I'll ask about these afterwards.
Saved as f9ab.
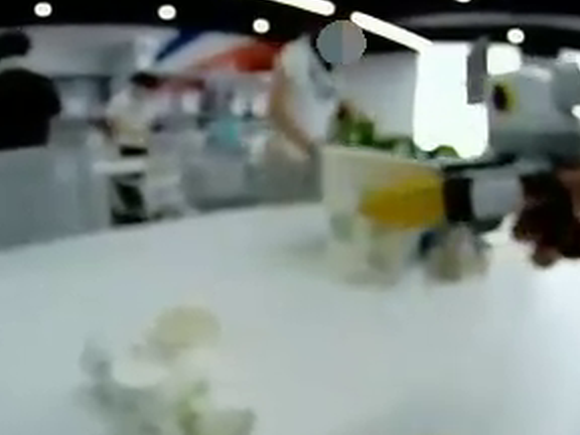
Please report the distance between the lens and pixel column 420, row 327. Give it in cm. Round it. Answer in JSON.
{"result_cm": 64}
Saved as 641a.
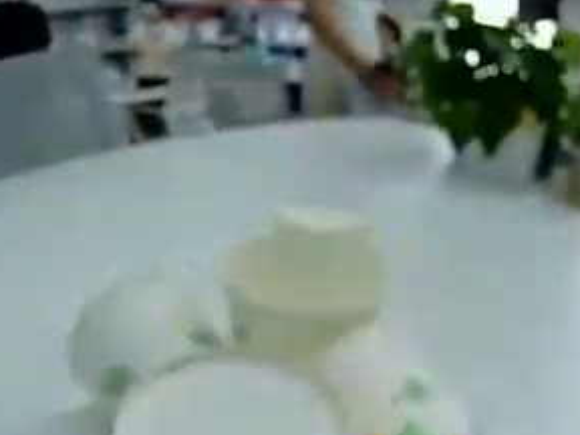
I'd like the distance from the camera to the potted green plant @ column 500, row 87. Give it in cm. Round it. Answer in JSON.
{"result_cm": 56}
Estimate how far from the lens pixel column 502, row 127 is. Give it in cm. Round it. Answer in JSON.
{"result_cm": 61}
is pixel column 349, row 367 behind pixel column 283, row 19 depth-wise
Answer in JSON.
{"result": false}
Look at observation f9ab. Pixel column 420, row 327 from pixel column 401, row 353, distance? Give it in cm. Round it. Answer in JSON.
{"result_cm": 10}
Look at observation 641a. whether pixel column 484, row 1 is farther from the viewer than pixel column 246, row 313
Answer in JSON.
{"result": true}
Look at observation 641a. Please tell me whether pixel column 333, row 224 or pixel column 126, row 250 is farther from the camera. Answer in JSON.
{"result": "pixel column 126, row 250"}
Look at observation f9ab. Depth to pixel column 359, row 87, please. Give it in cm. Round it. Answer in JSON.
{"result_cm": 649}
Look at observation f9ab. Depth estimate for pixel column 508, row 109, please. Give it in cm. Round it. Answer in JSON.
{"result_cm": 27}
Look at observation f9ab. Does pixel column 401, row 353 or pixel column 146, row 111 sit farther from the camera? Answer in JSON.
{"result": "pixel column 146, row 111"}
